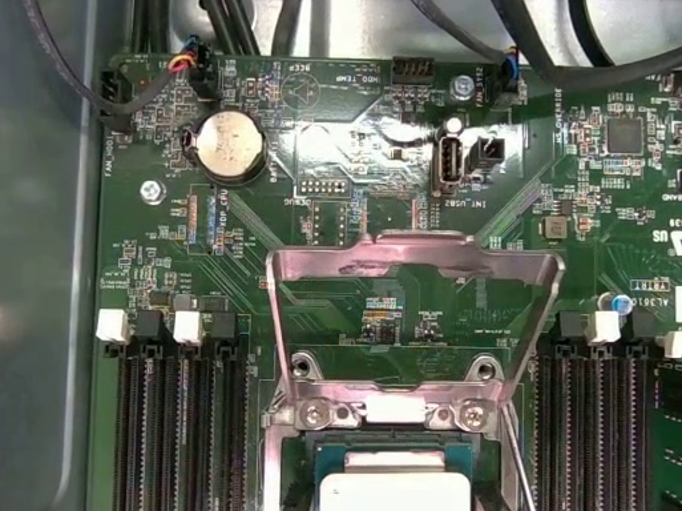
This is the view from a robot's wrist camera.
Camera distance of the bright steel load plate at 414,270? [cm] Around 16.1 cm.
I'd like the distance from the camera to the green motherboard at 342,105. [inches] About 6.6 in.
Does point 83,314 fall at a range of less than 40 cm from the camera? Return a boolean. True
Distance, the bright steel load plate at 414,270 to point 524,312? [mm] ~36 mm
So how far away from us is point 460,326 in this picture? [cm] About 15.9 cm.
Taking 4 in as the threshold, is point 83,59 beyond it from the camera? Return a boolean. True
